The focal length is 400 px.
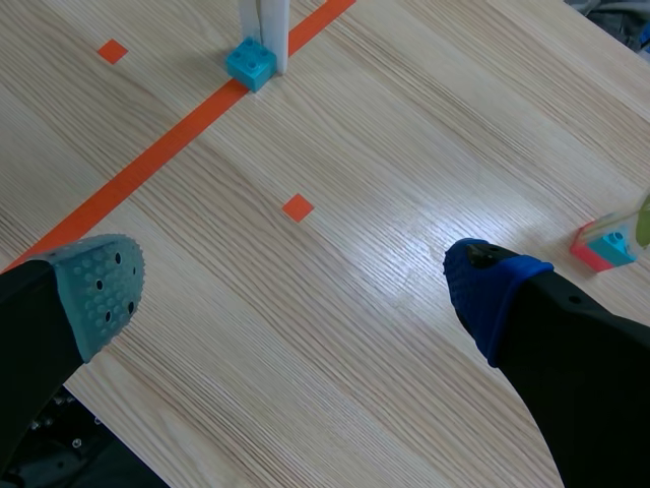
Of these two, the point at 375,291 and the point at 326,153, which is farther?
the point at 326,153

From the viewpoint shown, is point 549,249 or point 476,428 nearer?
point 476,428

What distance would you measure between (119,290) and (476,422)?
0.30 meters

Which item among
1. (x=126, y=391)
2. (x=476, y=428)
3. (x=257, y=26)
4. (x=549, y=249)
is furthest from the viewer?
(x=549, y=249)

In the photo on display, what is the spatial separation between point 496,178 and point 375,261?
146 millimetres

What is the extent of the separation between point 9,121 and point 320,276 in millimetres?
283

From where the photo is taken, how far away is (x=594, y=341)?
0.07m

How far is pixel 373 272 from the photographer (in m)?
0.33

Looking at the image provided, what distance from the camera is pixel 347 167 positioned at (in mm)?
353

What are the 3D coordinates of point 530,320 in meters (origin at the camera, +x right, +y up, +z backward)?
(0.042, -0.017, -0.084)

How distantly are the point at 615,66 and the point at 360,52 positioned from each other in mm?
289

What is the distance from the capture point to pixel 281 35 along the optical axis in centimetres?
32.4

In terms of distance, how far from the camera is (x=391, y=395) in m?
0.30

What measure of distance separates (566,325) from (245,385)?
0.26 meters

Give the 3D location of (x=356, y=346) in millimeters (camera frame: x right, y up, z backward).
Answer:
(20, -82, -311)

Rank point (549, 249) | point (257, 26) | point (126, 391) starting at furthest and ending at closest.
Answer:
point (549, 249), point (257, 26), point (126, 391)

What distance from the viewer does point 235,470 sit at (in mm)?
275

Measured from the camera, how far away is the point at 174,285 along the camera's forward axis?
0.996ft

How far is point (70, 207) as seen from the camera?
12.10 inches

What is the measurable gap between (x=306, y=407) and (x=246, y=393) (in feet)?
0.15

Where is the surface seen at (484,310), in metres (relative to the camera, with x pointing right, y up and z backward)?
(0.038, -0.017, -0.097)

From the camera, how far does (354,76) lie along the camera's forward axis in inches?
14.95

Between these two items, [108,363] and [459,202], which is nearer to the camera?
[108,363]
